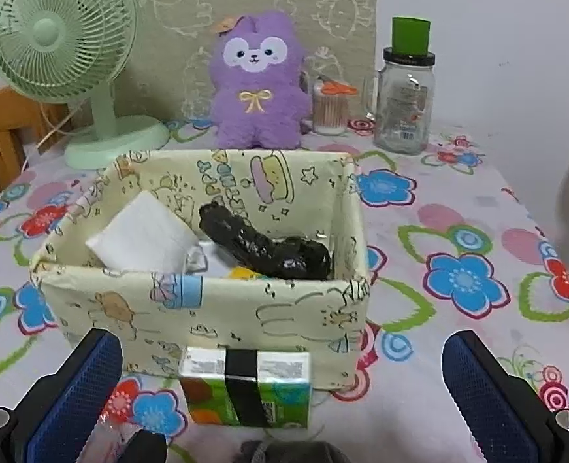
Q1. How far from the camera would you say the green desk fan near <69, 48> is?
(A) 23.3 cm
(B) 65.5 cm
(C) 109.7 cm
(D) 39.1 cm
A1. (D)

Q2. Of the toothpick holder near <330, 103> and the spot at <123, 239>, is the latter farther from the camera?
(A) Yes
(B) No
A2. (B)

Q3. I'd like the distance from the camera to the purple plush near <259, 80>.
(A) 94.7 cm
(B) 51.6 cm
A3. (B)

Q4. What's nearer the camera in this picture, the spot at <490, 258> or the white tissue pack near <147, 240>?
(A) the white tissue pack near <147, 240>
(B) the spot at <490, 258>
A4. (A)

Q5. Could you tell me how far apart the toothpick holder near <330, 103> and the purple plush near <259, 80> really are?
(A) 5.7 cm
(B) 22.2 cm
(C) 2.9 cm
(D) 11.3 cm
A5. (D)

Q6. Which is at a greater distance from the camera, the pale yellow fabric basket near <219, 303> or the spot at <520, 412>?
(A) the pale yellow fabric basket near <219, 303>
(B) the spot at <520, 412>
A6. (A)

